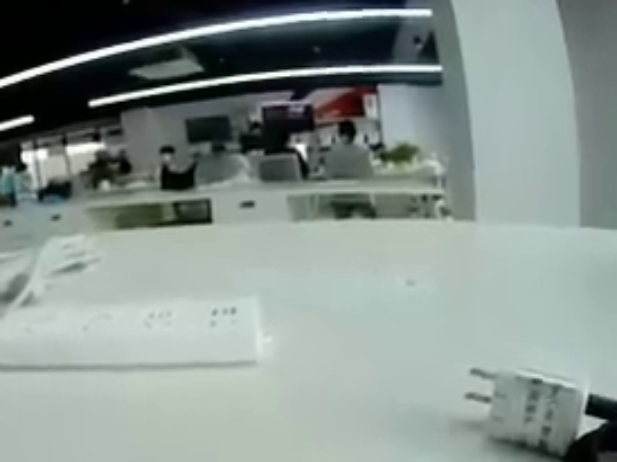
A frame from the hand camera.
> Give the depth of the spot at column 52, row 316 relative to the camera. (in metres) Return JSON.
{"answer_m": 0.31}
> Am I right that the spot at column 19, row 354 is closer to the camera than the spot at column 115, row 138, or not? Return JSON.
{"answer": true}
> The spot at column 426, row 307 is how far from the camera, in metres? Return JSON.
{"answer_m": 0.42}
> Along the viewing direction, how far away is the spot at column 21, row 122, in metres? Return JSON.
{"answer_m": 4.70}
> From the camera's point of view, which is nearer: the spot at column 365, row 68 or the spot at column 120, row 37? Return JSON.
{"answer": "spot at column 120, row 37"}
> What distance is there between the spot at column 115, row 138 and the spot at column 19, row 354, in metres? Return JSON.
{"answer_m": 5.35}
> Please estimate how far the spot at column 52, row 316 lies from the spot at column 21, row 122. (in metres) Return JSON.
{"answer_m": 5.50}
